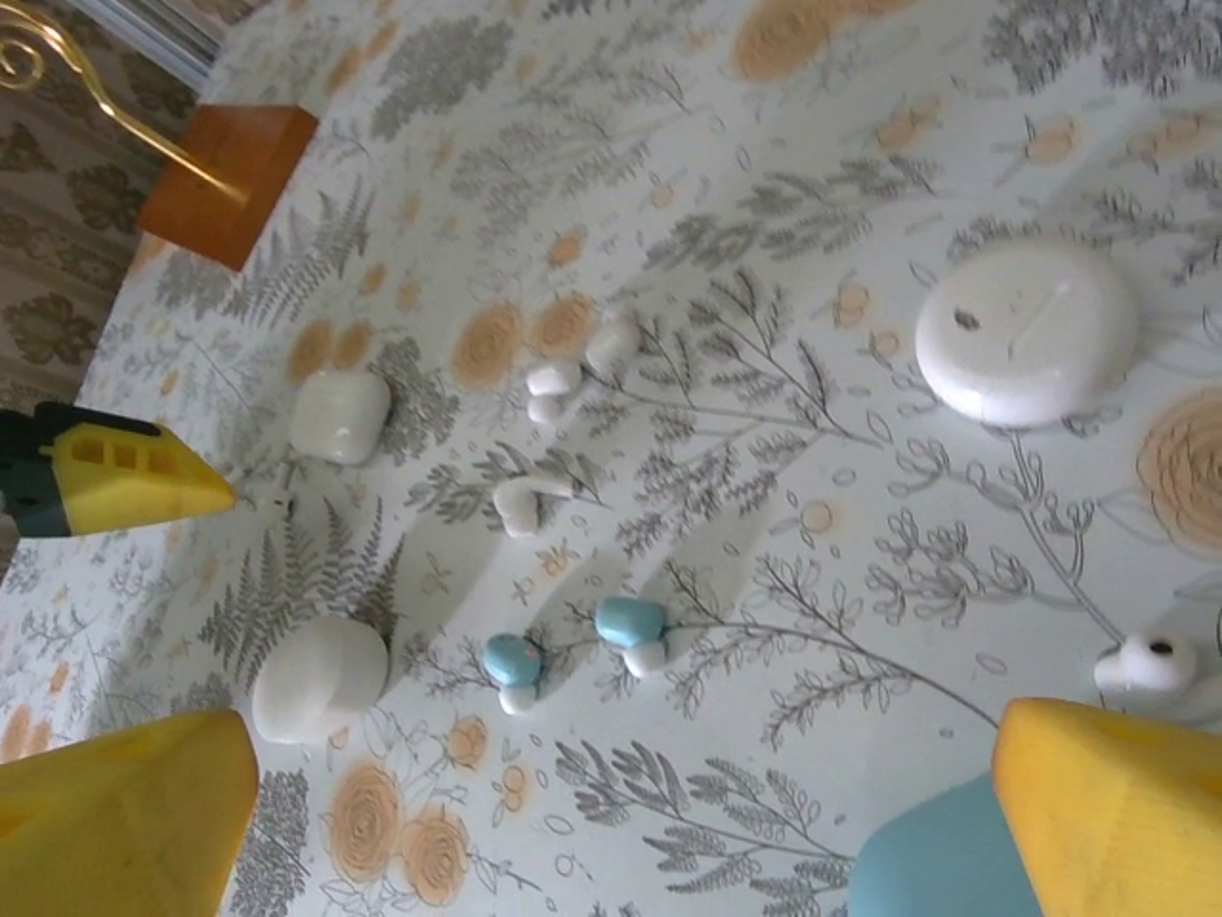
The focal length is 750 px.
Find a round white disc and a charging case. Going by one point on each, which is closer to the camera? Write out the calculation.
Round white disc: at (1026, 335), depth ≈ 17.5 cm
Charging case: at (338, 411), depth ≈ 34.2 cm
Comparison: 17.5 < 34.2
Closer: round white disc
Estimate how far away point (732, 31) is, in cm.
30.1
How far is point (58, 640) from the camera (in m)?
0.489
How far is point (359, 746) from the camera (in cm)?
29.1
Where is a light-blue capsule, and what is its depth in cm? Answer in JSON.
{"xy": [938, 877], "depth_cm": 14.8}
